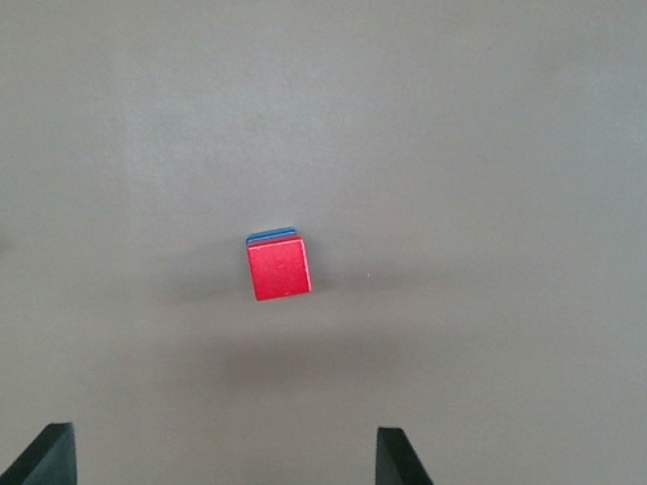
the red block aperture needed (m) = 0.050
